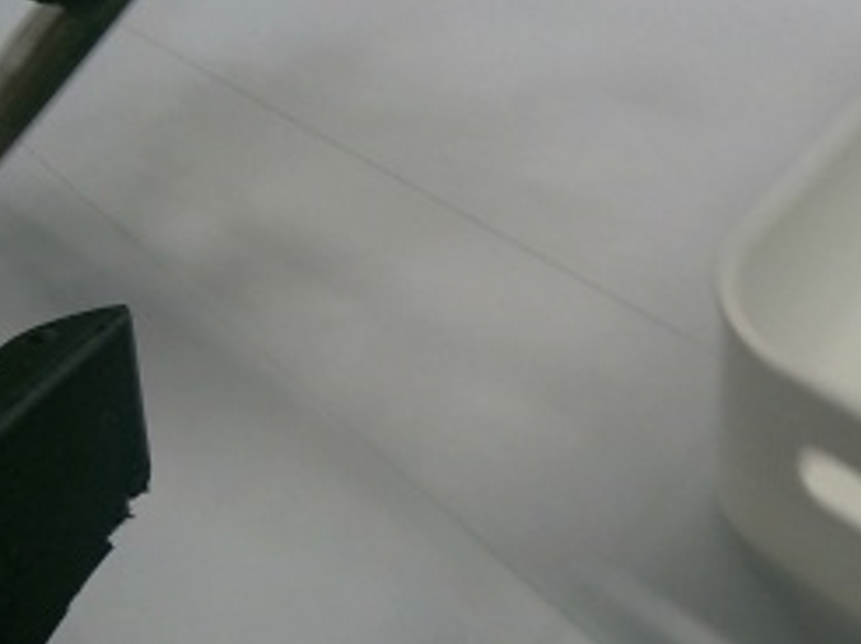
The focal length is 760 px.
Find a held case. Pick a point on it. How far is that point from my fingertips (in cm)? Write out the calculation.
Where the fingertips would meet: at (506, 337), depth ≈ 11.2 cm
Held case: at (61, 33), depth ≈ 25.0 cm
Forward = object depth - fingertip depth = 25.0 - 11.2 = 13.8 cm
Right of the fingertips ≈ -13.6 cm
Down from the fingertips ≈ -9.2 cm
Distance = √(forward² + right² + down²) = √(13.8² + (-13.6)² + (-9.2)²) = 21.4 cm
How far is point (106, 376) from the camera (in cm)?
8.0
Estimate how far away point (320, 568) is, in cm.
22.4
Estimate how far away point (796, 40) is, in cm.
33.0
